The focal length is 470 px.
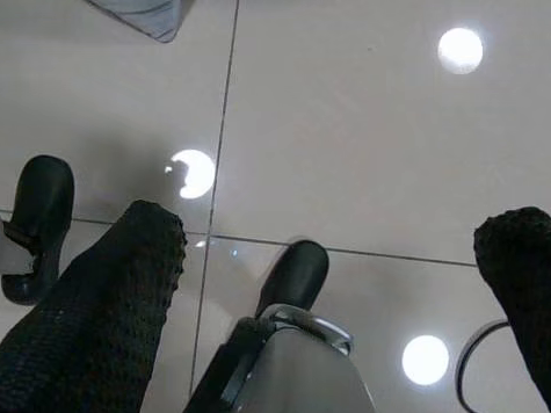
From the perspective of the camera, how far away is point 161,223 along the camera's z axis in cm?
9.3

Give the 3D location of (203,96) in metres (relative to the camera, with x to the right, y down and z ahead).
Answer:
(-0.097, -0.148, 0.634)

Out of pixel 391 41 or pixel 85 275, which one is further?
pixel 391 41

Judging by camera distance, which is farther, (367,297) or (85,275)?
(367,297)

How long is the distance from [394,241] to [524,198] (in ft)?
0.65

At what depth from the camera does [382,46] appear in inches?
25.50

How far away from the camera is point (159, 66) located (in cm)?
63.1

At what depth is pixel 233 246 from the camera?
632 millimetres

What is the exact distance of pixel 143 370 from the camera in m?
0.08

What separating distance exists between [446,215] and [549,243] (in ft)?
1.95

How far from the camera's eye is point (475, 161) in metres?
0.65

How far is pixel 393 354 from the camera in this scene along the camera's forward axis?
2.078 ft

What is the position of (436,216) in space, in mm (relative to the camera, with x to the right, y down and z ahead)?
(223, 14, 642)

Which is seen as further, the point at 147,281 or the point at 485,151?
the point at 485,151

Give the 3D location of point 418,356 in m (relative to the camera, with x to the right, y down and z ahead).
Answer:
(0.194, 0.204, 0.634)

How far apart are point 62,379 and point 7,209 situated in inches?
25.68

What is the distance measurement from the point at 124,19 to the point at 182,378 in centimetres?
47.6

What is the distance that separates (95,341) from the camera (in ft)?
0.21

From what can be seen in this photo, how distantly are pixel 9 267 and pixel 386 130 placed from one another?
0.48 meters

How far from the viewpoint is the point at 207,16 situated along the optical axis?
2.073 feet

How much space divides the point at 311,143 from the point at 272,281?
193 millimetres
